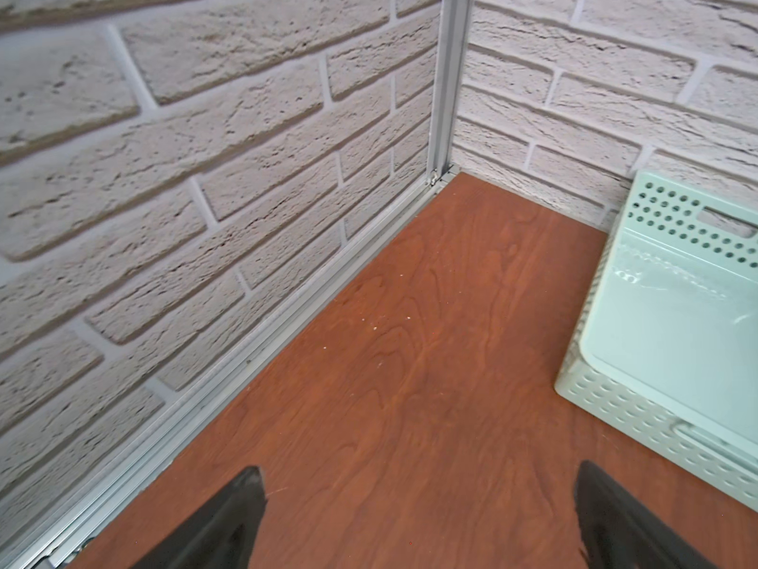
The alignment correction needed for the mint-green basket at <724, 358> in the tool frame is 34.0cm to the right and 13.9cm down.
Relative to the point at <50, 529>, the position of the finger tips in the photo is higher.
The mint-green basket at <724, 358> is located 43.1cm from the end effector's fingertips.
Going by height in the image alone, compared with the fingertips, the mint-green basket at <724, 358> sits higher.
